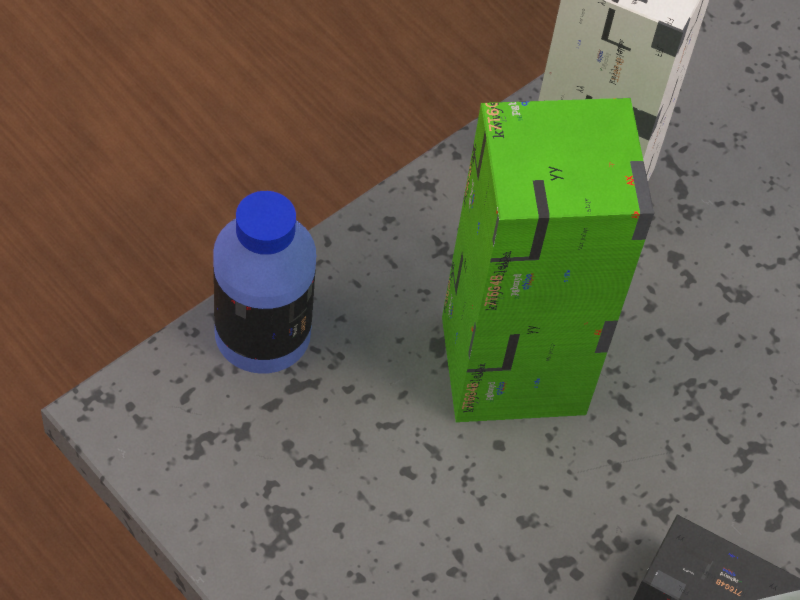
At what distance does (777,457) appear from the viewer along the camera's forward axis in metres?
1.03

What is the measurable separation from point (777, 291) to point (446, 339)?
196 mm

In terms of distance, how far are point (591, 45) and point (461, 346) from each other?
169 mm

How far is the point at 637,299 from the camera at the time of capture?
3.538ft

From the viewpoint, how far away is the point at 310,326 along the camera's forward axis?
1.03 m

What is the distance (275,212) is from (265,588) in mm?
192

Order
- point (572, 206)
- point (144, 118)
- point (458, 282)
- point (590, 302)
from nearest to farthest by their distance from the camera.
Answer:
point (572, 206) < point (590, 302) < point (458, 282) < point (144, 118)

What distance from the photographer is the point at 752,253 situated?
3.611 ft

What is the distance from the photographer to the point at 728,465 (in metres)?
1.03

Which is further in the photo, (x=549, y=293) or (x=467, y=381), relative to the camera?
(x=467, y=381)

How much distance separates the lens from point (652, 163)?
3.599ft

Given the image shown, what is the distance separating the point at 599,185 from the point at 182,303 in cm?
100.4

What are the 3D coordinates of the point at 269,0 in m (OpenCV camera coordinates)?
(-0.139, -0.320, 2.035)

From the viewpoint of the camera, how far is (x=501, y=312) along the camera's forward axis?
932 millimetres

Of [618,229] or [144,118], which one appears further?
[144,118]

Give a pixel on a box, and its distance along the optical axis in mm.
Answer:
[543, 255], 891 mm

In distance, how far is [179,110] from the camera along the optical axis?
1.95 meters

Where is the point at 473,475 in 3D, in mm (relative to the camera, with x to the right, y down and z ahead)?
(39, 93, 1012)
